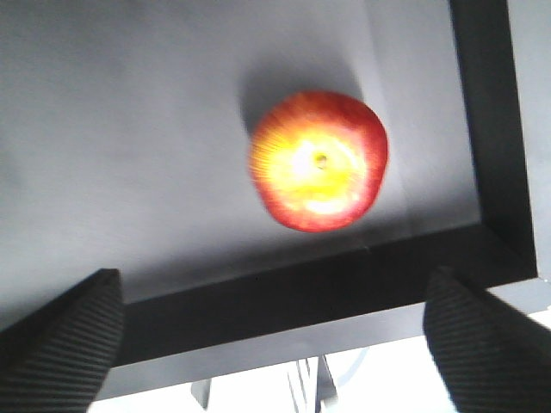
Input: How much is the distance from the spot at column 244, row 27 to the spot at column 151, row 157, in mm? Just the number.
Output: 102
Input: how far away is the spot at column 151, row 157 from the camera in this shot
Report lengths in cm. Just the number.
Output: 28.2
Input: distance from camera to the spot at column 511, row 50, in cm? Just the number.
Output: 19.6
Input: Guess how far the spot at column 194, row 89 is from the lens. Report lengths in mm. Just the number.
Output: 263
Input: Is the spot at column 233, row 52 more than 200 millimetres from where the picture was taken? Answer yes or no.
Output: Yes
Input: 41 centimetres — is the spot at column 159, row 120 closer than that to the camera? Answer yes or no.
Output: Yes
